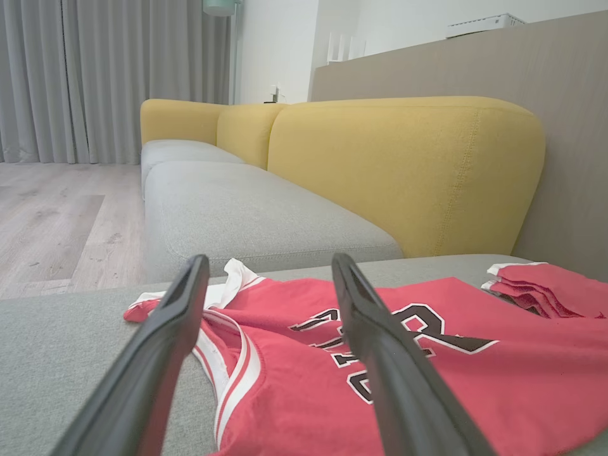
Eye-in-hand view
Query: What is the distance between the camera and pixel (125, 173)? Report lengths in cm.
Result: 264.0 centimeters
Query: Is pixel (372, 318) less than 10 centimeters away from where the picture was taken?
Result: Yes
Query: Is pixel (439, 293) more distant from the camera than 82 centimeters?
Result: No
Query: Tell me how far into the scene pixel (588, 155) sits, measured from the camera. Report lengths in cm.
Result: 75.2 centimeters
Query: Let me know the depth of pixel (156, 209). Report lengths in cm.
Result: 80.5 centimeters
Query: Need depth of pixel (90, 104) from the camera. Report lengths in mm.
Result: 2788 millimeters
